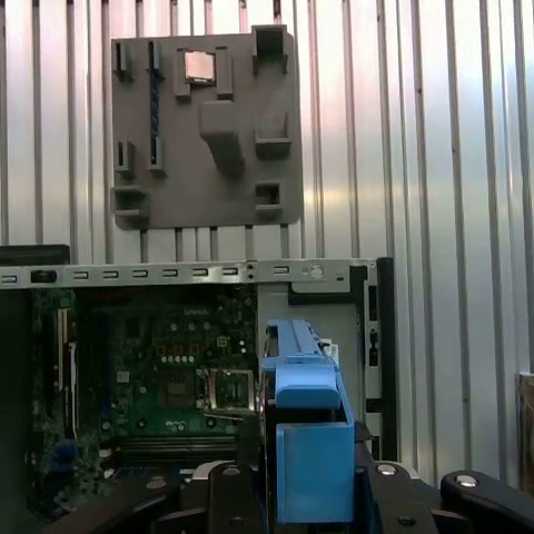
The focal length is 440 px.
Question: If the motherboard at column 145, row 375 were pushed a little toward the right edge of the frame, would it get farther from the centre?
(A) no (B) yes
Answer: A

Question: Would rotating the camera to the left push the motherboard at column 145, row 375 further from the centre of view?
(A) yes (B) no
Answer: B

